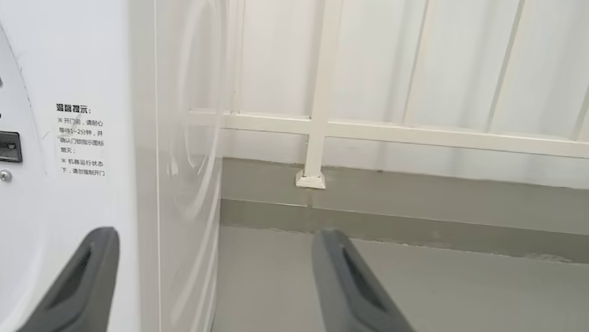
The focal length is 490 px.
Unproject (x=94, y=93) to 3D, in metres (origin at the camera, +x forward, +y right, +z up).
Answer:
(0.269, -0.117, 0.042)

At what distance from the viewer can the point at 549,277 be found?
1.082m

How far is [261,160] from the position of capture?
4.084 ft

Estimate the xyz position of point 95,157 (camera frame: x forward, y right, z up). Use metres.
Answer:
(0.284, -0.123, 0.005)

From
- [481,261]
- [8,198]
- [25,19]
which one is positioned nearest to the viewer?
[25,19]

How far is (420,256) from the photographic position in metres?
1.109

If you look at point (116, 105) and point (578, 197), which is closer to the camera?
point (116, 105)

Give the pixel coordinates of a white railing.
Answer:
[460, 132]

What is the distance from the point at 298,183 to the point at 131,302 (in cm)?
84.1

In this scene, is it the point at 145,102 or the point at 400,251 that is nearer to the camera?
the point at 145,102

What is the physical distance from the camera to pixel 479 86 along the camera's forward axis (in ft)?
3.945

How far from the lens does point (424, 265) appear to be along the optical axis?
3.548ft

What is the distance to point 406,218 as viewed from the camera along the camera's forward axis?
3.751 ft

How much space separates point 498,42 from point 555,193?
1.408ft

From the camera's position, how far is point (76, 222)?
30.1 centimetres

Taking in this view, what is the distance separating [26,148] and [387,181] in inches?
41.52

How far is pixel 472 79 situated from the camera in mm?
1197

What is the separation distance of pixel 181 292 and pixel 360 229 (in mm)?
702
